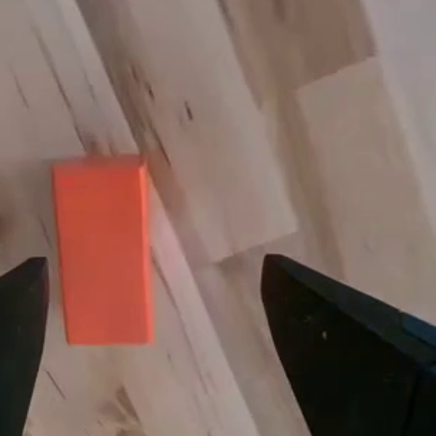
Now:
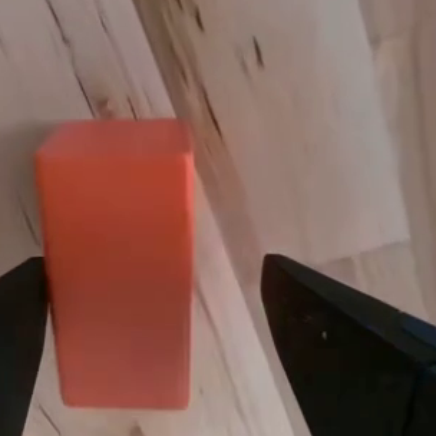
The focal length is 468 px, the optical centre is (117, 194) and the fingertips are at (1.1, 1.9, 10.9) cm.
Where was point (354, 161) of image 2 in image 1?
[256, 179]
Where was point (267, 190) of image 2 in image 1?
[202, 199]
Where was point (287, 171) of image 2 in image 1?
[214, 186]
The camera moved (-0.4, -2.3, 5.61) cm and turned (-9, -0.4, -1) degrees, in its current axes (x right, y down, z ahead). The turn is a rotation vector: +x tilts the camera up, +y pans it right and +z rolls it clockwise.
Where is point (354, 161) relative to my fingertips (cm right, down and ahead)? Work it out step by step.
In image 1: (256, 179)
Lens distortion: small
Without the rotation = (256, 179) rotated by (9, 0.4, 1) degrees = (263, 107)
Parallax in x = 263 - 354 = -91 px
Pixels from centre = 263 - 117 = 146 px
Depth = (focal length × move right - pixels from centre × move ahead) / parallax = (468 × (-0.4) - 146 × 5.61) / (-91) = (-187.2 - 819.06) / (-91) = -1006.26 / (-91) = 11.1 cm
Right of the camera = (x - centre x) × depth / focal length = (354 - 117) × 11.1 / 468 = 5.6 cm
Down from the camera = (y - centre y) × depth / focal length = (161 - 194) × 11.1 / 468 = -0.8 cm
From the fingertips = (right, down, depth) - fingertips = (5.6, -0.8, 11.1) - (1.1, 1.9, 10.9) = (4.5, -2.7, 0.2) cm
Between the fingers? no
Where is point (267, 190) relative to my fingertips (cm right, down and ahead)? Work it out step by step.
In image 1: (202, 199)
Lens distortion: small
Without the rotation = (202, 199) rotated by (9, 0.4, 1) degrees = (207, 126)
Parallax in y = 126 - 190 = -64 px
Pixels from centre = 126 - 194 = -68 px
Depth = (focal length × move down - pixels from centre × move ahead) / parallax = (468 × (-2.3) - (-68) × 5.61) / (-64) = (-1076.4 - (-381.48)) / (-64) = -694.92 / (-64) = 10.9 cm
Right of the camera = (x - centre x) × depth / focal length = (267 - 117) × 10.9 / 468 = 3.5 cm
Down from the camera = (y - centre y) × depth / focal length = (190 - 194) × 10.9 / 468 = -0.1 cm
From the fingertips = (right, down, depth) - fingertips = (3.5, -0.1, 10.9) - (1.1, 1.9, 10.9) = (2.4, -2.0, 0.0) cm
Between the fingers? no
